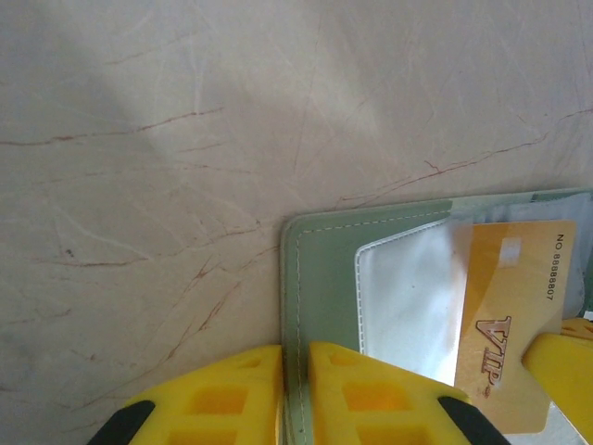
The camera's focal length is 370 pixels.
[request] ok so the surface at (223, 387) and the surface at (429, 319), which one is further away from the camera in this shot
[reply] The surface at (429, 319).
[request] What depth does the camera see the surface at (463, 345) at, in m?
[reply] 0.124 meters.
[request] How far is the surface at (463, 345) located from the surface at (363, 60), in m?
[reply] 0.099 meters.
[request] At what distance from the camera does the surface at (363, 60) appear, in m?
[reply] 0.088 meters.
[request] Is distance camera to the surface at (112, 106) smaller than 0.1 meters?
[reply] Yes.
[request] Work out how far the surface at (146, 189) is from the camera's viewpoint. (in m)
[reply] 0.069 meters.
